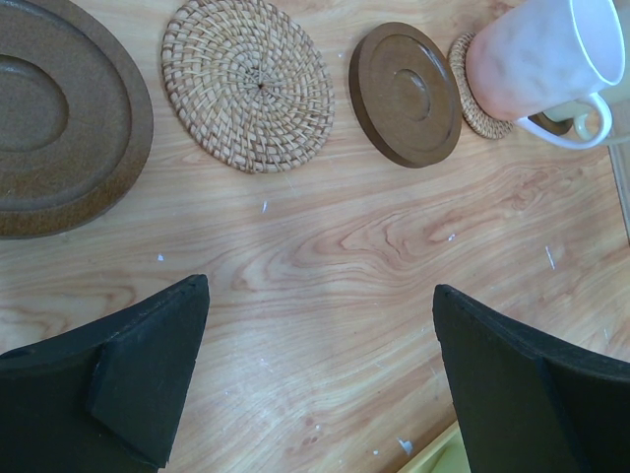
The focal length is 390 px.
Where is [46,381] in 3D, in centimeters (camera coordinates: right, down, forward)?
(-4.5, 2.3, 6.3)

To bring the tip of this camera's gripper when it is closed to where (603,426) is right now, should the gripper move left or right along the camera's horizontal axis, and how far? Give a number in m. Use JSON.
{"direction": "right", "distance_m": 0.045}

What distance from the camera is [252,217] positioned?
0.219 meters

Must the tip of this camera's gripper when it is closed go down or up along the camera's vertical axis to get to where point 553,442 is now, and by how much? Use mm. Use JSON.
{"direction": "down", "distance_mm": 20}

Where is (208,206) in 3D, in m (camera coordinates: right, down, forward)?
(-0.060, -0.018, 0.206)

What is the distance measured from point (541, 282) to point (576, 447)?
36.0cm

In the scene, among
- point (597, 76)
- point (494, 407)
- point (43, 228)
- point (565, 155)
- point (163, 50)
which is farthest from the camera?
point (565, 155)

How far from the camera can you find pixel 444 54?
0.332m

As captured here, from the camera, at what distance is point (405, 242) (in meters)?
0.283

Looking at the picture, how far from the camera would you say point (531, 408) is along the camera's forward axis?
0.079 metres

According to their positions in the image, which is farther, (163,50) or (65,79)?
(163,50)

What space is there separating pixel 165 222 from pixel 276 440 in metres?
0.134

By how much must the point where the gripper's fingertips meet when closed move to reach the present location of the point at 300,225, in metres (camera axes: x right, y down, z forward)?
(-0.012, -0.028, 0.087)

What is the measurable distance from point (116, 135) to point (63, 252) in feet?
0.190

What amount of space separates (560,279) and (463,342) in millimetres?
354

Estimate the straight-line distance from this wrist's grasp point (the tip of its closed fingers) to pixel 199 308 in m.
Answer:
0.045

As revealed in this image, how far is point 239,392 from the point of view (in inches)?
8.08

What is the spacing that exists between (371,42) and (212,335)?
0.223 m

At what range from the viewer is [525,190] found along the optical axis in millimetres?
382

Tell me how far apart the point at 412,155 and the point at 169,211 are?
0.176m

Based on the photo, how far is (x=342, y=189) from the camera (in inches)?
10.08

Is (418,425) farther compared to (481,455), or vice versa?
(418,425)

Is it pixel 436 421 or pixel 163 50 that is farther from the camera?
pixel 436 421

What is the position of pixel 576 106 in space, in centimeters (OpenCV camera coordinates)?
(25.4, -13.3, 37.8)

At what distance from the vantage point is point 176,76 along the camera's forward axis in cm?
19.8

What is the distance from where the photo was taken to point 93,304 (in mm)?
172

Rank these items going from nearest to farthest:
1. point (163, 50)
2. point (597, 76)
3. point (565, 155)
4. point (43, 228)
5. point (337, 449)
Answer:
1. point (43, 228)
2. point (163, 50)
3. point (337, 449)
4. point (597, 76)
5. point (565, 155)
